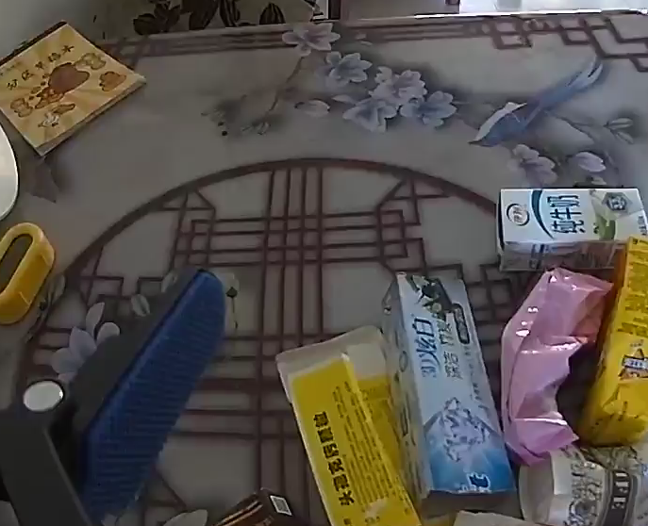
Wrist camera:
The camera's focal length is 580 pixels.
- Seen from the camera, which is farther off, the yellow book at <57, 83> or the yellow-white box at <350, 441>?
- The yellow book
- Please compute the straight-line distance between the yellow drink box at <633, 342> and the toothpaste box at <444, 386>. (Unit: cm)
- 11.3 centimetres
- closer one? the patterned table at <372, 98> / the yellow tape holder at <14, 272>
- The yellow tape holder
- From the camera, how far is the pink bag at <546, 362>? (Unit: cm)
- 31.0 centimetres
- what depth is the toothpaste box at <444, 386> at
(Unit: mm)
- 322 millimetres
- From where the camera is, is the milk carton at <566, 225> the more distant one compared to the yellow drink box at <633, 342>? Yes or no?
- Yes
